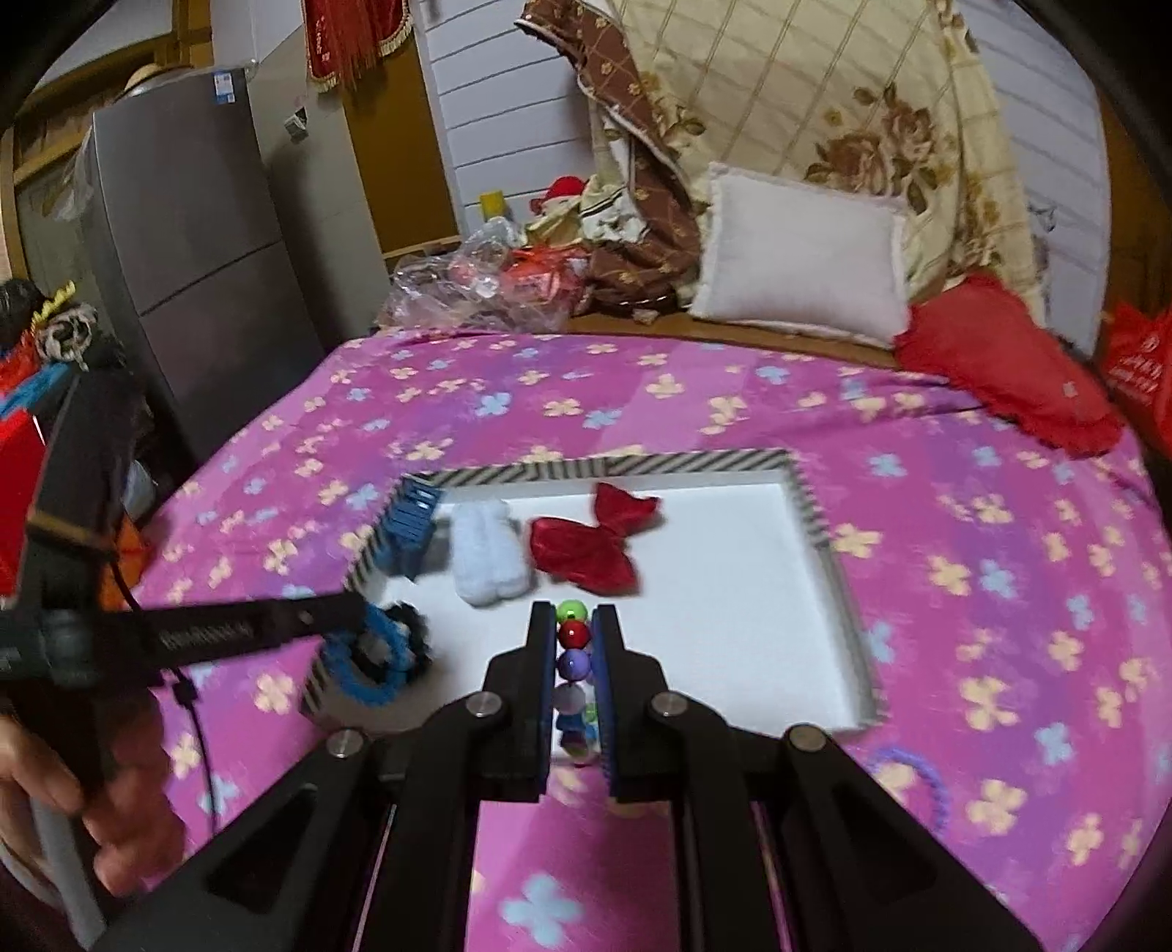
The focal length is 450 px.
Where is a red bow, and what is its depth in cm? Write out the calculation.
Position in the image: (587, 556)
Edge pixels: (532, 520), (624, 544)
Span in pixels = sqrt((624 - 532)^2 + (544 - 520)^2) = 95 px
Real span: about 6.5 cm
Distance = focal length * real span / span in pixels = 450 * 6.5 / 95 = 30.8 cm
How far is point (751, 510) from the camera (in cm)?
32.7
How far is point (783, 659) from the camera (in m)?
0.234
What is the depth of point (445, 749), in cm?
6.5
